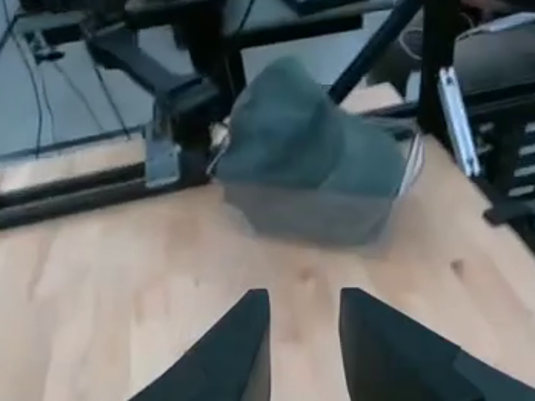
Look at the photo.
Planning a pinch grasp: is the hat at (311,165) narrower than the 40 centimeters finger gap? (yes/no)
yes
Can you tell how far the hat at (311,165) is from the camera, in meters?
0.557
